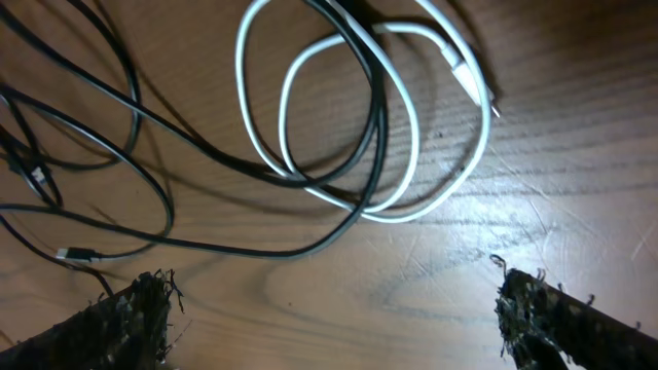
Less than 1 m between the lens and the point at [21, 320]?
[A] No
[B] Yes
[B] Yes
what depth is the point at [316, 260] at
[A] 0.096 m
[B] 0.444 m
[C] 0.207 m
[C] 0.207 m
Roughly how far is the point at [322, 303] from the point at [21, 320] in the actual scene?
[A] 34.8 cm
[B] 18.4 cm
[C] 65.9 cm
[C] 65.9 cm
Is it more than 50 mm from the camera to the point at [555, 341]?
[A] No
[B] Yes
[B] Yes
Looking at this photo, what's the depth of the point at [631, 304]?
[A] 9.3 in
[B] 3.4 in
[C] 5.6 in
[C] 5.6 in
